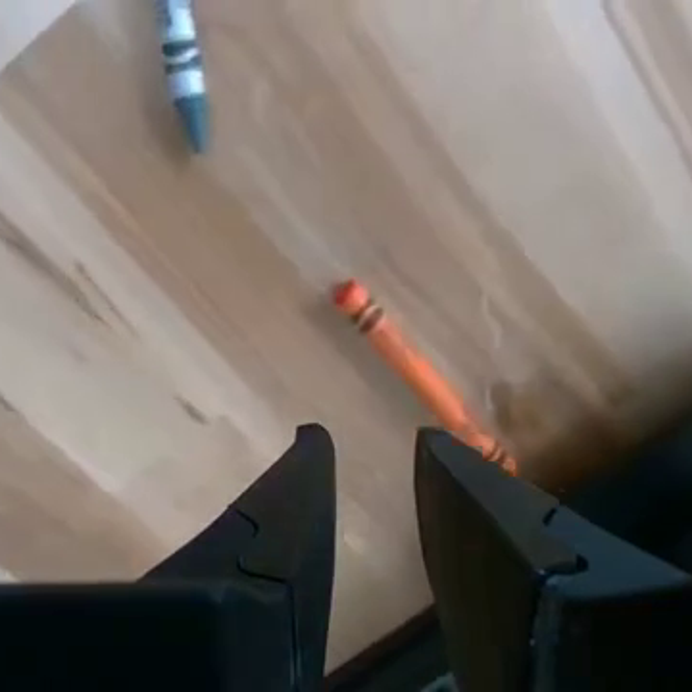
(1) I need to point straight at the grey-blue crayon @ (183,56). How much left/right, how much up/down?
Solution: Left 44 mm; up 68 mm
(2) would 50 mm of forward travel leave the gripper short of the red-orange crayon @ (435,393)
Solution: Yes
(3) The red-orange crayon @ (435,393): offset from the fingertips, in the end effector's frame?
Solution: Right 21 mm; down 20 mm; forward 68 mm
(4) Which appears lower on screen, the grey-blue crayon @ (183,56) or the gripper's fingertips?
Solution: The gripper's fingertips
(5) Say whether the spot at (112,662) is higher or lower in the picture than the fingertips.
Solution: Lower
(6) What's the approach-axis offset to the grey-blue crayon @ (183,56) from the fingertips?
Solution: 62 mm
